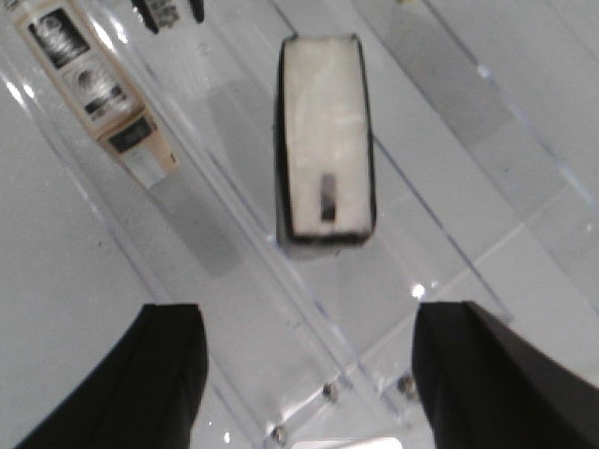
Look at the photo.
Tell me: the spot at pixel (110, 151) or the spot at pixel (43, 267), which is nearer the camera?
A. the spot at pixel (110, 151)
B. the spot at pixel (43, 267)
A. the spot at pixel (110, 151)
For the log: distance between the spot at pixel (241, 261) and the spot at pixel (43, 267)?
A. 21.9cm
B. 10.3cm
B. 10.3cm
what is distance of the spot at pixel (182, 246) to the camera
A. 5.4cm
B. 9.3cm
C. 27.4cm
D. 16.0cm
C. 27.4cm
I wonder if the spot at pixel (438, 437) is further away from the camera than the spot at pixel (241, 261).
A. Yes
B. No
B. No
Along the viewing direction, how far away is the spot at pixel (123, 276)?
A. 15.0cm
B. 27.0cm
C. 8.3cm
B. 27.0cm
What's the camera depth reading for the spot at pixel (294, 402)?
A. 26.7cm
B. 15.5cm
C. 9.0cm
A. 26.7cm
